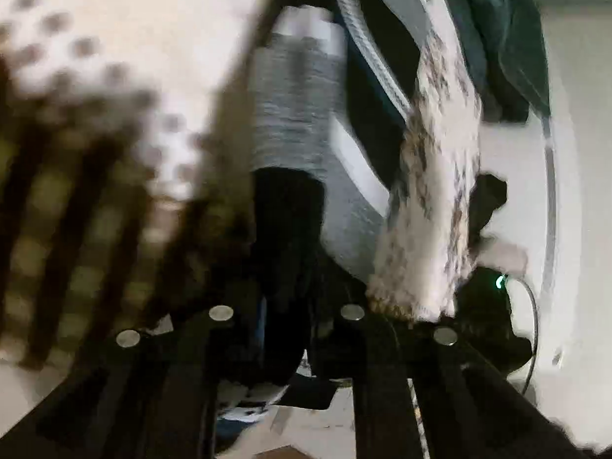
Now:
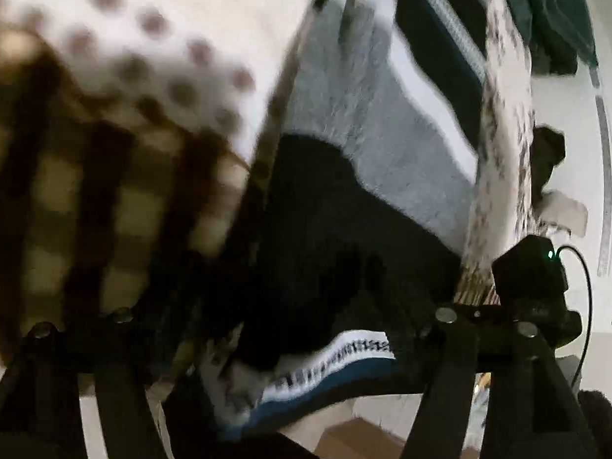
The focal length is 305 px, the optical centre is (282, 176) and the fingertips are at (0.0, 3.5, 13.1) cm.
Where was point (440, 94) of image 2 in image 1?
[357, 133]
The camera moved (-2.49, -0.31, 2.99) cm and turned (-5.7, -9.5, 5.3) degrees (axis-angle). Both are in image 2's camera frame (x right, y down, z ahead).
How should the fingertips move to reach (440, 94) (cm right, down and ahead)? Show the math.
Same point in image 1: (357, 133)
Lens distortion: too large to triangulate
Depth ≈ 20.7 cm
Right of the camera ≈ 12.2 cm
Down from the camera ≈ -6.3 cm
From the fingertips = (right, down, depth) − fingertips = (12.2, -6.3, 20.7) − (0.0, 3.5, 13.1) = (12.2, -9.8, 7.6) cm
Would closing now pinch that exact spot? no
